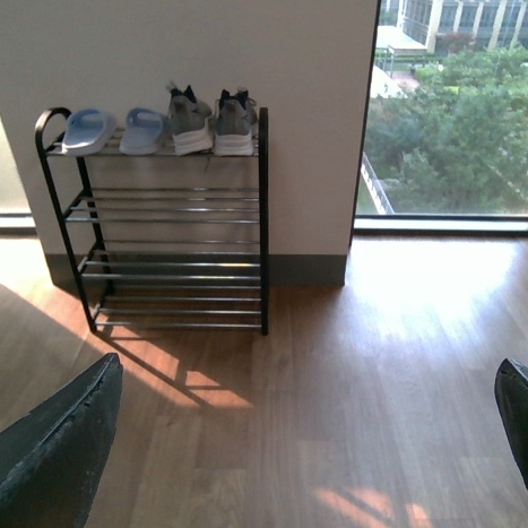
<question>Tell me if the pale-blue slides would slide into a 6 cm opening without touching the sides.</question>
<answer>Nope.</answer>
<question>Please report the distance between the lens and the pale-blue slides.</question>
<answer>101.4 cm.</answer>
